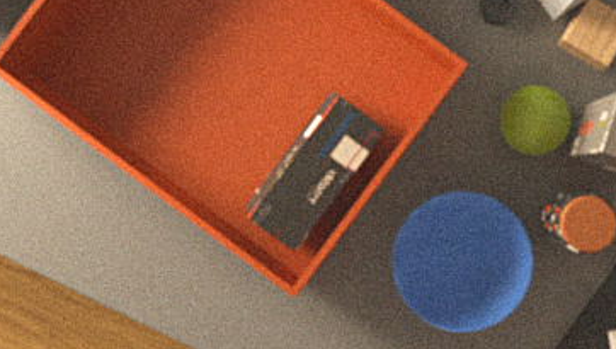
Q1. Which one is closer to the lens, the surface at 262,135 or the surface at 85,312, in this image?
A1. surface at 262,135

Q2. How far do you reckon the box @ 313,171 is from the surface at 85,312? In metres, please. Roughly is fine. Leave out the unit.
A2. 1.0

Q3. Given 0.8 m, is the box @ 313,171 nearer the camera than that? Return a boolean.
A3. False

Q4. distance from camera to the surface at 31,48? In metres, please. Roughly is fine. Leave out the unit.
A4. 1.3

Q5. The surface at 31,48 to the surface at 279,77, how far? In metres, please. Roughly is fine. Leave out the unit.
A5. 0.3

